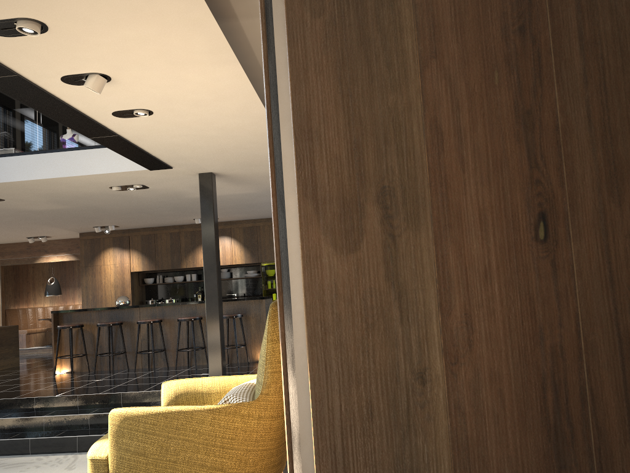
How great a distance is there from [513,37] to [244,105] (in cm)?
354

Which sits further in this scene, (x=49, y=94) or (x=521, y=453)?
(x=49, y=94)

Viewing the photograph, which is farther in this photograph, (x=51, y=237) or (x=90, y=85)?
(x=51, y=237)

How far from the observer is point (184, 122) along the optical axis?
4913 mm

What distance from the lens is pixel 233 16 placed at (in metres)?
3.72

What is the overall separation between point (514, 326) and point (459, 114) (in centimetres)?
49

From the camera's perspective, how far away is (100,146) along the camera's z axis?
6790 millimetres

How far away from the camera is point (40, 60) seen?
3475 mm

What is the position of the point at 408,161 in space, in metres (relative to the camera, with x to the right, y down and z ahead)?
(0.21, -0.19, 1.25)

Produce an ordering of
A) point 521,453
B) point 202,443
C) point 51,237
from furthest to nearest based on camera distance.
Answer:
point 51,237 → point 202,443 → point 521,453

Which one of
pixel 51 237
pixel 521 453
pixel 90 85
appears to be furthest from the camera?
pixel 51 237

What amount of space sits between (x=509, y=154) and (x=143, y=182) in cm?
675

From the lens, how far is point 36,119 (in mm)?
28721

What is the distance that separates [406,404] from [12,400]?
7120 millimetres

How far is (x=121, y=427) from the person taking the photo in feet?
7.70

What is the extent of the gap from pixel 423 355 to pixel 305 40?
0.78 m

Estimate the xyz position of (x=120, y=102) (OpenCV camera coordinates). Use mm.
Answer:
(-1539, -1116, 4310)

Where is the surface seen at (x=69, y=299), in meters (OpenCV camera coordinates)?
(-6.46, 1.45, 14.38)

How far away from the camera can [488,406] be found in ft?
3.92

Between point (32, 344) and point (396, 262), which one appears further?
point (32, 344)

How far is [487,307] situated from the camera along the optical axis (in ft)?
3.96

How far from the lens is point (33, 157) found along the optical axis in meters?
6.78

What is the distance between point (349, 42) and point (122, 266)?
11.7 meters
